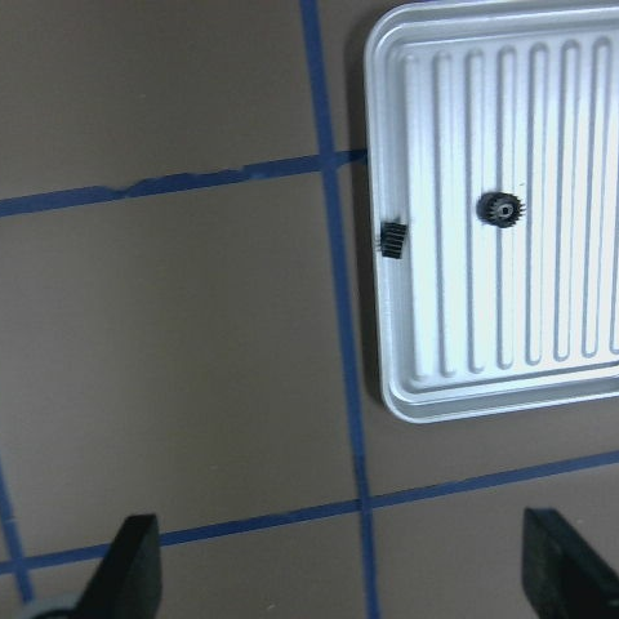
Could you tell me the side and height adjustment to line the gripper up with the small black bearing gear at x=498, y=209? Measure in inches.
right: 4.5 in / up: 3.8 in
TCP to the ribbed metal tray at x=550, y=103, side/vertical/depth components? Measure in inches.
right: 5.8 in / up: 6.3 in / forward: 9.0 in
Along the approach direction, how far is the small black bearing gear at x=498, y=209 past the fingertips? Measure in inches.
8.9 in
